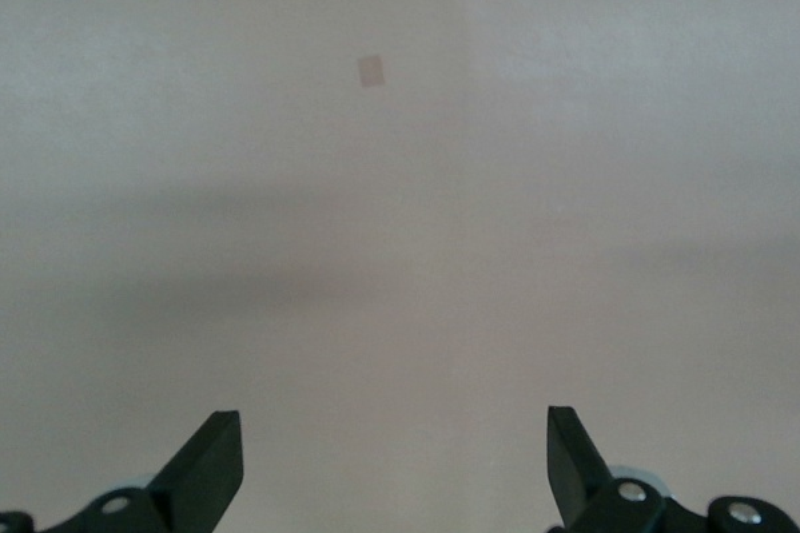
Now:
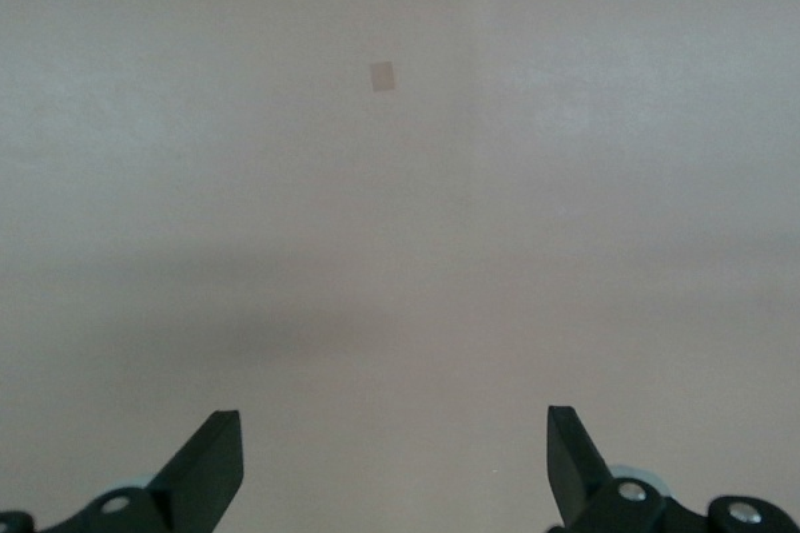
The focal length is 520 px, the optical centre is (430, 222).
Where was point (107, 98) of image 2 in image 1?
[82, 99]
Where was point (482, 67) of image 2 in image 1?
[476, 59]
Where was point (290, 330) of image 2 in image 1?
[285, 331]
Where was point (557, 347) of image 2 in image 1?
[554, 343]
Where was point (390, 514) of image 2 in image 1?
[390, 504]
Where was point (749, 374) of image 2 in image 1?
[747, 366]
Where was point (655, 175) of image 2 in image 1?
[656, 170]
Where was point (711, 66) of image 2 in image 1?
[718, 54]
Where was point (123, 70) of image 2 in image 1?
[97, 69]
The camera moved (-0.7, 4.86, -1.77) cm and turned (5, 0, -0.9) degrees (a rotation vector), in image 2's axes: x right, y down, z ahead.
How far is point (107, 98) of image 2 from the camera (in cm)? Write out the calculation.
Same point in image 1: (82, 99)
Lens distortion: small
Without the rotation = (82, 99) rotated by (-5, 0, 0.9) degrees = (89, 141)
Disparity in y = 141 − 98 = 43 px
Pixels from centre = 141 − 222 = -81 px
Depth = (focal length × move down − pixels from centre × move ahead) / disparity = (520 × 4.86 − (-81) × (-1.77)) / 43 = (2527.2 − 143.37) / 43 = 2383.83 / 43 = 55.4 cm
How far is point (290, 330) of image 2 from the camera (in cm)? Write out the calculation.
Same point in image 1: (285, 331)
Lens distortion: small
Without the rotation = (285, 331) rotated by (-5, 0, 0.9) degrees = (280, 377)
Disparity in y = 377 − 330 = 47 px
Pixels from centre = 377 − 222 = 155 px
Depth = (focal length × move down − pixels from centre × move ahead) / disparity = (520 × 4.86 − 155 × (-1.77)) / 47 = (2527.2 − (-274.35)) / 47 = 2801.55 / 47 = 59.6 cm
